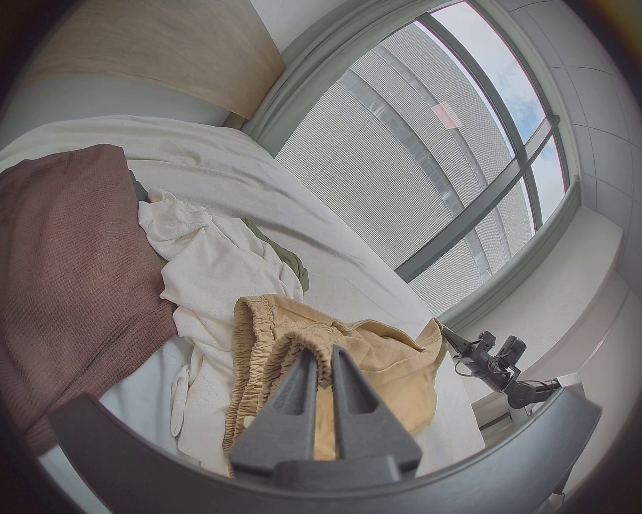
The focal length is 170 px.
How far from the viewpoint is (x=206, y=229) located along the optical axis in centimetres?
19.9

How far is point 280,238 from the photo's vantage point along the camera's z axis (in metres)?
0.387

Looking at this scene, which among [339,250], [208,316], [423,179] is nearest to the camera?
[208,316]

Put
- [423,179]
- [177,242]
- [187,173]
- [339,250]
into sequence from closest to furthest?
1. [177,242]
2. [187,173]
3. [339,250]
4. [423,179]

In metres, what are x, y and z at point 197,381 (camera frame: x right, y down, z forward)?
(-0.091, 0.092, 0.094)

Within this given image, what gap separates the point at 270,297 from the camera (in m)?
0.166

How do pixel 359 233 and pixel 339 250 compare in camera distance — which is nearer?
pixel 339 250

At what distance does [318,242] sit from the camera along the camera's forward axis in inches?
20.01

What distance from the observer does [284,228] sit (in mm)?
421

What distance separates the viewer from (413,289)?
1394 millimetres

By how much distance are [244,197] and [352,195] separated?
90.0 centimetres

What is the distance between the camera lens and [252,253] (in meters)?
0.224

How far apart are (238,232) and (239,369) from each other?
20.5 cm

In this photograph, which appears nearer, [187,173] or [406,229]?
[187,173]

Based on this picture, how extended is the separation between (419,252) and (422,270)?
15.6cm

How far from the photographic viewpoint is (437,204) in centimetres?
114.6

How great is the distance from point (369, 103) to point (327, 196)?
0.686 metres

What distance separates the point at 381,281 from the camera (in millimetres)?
744

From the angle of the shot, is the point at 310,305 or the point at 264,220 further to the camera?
the point at 264,220

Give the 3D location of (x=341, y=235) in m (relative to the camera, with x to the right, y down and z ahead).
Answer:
(0.099, -0.101, 0.799)

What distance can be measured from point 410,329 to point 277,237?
62.3 centimetres

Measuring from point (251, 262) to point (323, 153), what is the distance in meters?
1.048

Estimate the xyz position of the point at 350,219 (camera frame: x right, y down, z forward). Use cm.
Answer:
(21.7, -27.6, 121.5)
